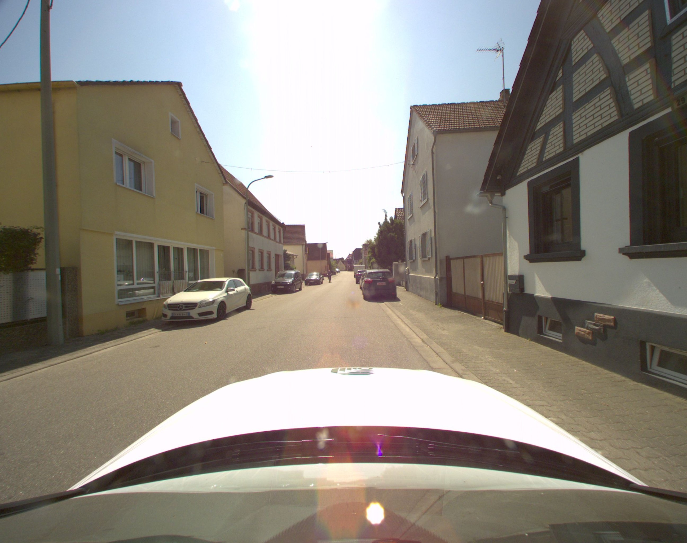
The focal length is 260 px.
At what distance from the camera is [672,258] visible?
9.45 ft

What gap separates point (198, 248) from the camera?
1251 cm

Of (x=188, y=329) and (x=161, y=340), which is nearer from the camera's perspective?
(x=161, y=340)

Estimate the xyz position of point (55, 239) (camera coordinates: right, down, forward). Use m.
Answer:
(-6.92, -0.70, 6.07)

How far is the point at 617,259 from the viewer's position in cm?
346

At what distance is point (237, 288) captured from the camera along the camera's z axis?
10507mm

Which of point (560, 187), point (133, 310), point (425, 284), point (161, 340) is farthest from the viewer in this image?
point (425, 284)

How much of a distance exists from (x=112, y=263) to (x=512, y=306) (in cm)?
1103

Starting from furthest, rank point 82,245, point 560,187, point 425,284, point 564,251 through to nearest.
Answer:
point 425,284 → point 82,245 → point 560,187 → point 564,251

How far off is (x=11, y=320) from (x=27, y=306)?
1.72ft

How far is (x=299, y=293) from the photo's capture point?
1850cm

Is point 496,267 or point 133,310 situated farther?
point 133,310

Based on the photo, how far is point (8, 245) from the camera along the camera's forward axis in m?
5.56

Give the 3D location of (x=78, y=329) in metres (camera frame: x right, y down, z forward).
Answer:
(-7.20, 1.58, 6.87)

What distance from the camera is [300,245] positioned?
4742 cm

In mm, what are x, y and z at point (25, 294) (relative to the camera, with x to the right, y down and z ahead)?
(-7600, 579, 6060)

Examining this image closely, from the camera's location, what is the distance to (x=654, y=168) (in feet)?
10.2

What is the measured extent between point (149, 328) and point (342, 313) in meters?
5.92

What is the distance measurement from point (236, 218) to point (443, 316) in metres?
15.4

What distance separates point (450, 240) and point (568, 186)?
600 cm

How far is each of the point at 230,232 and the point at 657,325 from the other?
19288 millimetres

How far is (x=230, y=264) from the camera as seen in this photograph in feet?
58.7
